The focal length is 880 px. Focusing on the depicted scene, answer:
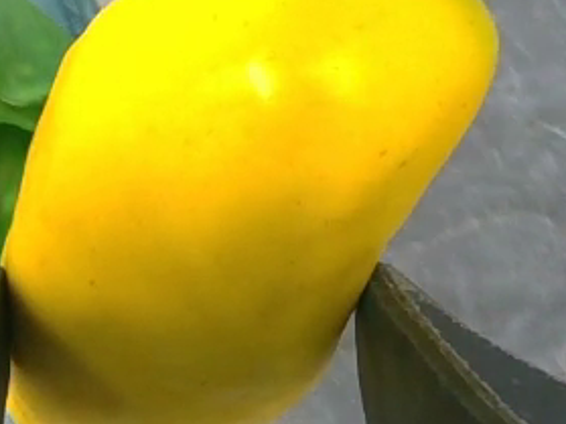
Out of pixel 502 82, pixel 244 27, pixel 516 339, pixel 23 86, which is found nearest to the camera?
pixel 244 27

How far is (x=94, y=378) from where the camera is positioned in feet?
0.44

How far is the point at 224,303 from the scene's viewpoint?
12.1 centimetres

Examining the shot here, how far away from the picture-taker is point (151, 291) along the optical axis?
120 mm

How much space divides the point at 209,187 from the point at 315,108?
0.054 ft

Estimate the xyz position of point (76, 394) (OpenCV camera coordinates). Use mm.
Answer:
(-33, 29, 139)

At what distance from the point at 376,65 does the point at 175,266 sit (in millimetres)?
37

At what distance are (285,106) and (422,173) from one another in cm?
2.4

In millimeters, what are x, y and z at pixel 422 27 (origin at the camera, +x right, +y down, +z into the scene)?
(17, -23, 109)

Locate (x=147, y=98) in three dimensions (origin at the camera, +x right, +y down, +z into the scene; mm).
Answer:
(-17, -14, 106)

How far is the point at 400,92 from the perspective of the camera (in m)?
0.11

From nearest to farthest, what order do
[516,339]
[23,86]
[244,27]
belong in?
[244,27]
[23,86]
[516,339]

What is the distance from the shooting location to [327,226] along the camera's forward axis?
0.11 meters

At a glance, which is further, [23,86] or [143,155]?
[23,86]

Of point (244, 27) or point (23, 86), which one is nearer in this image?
point (244, 27)

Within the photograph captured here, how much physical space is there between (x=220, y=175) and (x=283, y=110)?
11mm

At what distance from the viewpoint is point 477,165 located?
1.230ft

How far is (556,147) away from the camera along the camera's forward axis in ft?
1.25

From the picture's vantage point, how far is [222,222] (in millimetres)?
111

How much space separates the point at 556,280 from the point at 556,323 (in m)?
0.02

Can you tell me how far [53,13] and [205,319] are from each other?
25.1cm

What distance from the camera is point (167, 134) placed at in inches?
4.18

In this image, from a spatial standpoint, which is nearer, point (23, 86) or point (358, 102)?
point (358, 102)
